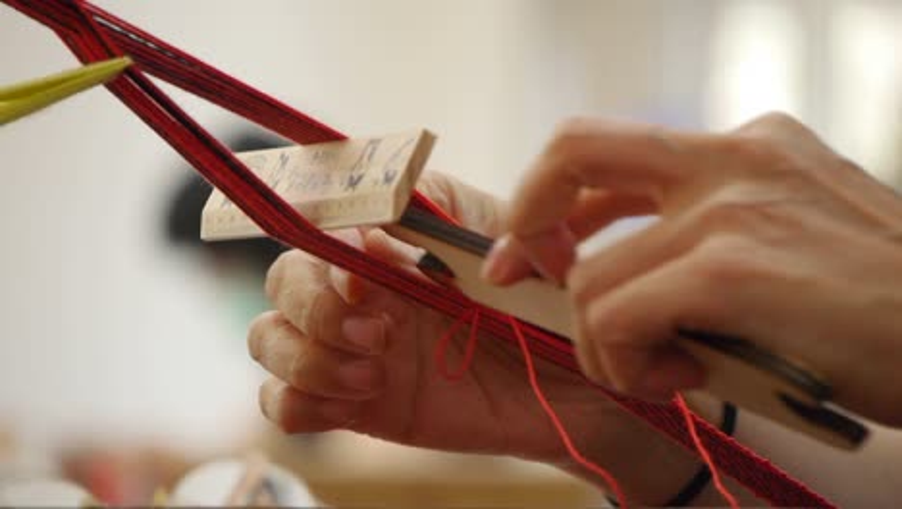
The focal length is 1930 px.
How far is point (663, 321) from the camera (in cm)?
49.2
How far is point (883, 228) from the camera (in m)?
0.511
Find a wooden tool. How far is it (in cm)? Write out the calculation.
Pixel: (536, 303)
Endpoints: (247, 153), (866, 430)
Apparent size = sqrt((866 - 247)^2 + (430 - 153)^2) = 678 px
Physical size ≈ 20.0 cm
Depth = focal length * physical size / apparent size = 1930 * 20.0 / 678 = 56.9 cm
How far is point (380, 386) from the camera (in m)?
0.712
